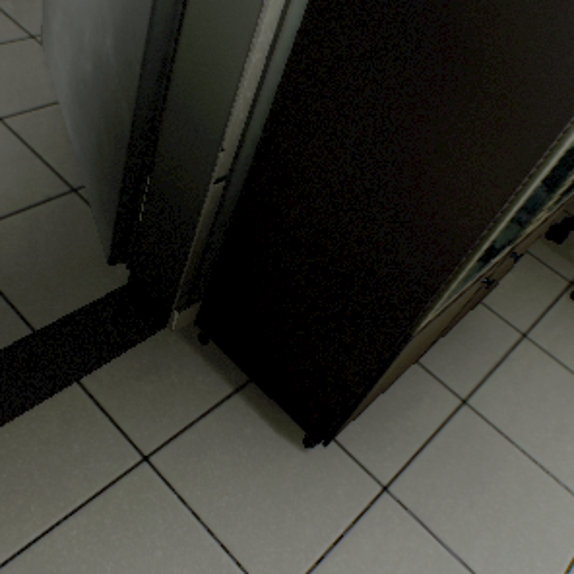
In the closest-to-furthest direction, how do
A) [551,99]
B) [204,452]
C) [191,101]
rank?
[551,99], [191,101], [204,452]

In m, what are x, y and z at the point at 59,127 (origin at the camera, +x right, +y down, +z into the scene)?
(-0.96, -0.66, 2.48)

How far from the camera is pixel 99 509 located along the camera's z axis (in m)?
1.51

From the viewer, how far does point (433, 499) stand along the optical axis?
190 centimetres

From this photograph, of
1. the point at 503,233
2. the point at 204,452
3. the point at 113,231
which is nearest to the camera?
the point at 503,233

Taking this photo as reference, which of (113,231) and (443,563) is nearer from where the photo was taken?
(443,563)

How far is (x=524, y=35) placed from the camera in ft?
3.43

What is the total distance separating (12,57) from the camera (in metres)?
2.71

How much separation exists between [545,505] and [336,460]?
2.21ft

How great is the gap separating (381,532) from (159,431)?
26.5 inches

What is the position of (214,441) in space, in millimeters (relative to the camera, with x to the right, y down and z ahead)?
(-220, 447, 1763)

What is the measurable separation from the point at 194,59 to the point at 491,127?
680 millimetres

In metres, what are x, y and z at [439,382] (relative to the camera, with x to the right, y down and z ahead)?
(0.50, 0.33, 2.22)

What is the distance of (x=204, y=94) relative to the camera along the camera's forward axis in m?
1.46

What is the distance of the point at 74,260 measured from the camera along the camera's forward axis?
2033 millimetres

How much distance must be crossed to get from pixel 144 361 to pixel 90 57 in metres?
1.02

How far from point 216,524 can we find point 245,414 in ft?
1.18

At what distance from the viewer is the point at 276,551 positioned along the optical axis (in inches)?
63.4

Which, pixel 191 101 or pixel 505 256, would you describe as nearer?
pixel 191 101

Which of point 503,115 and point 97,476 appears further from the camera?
point 97,476

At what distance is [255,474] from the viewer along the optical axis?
1740mm

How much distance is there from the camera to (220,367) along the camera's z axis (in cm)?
195

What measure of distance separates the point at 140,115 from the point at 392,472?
1.26 meters
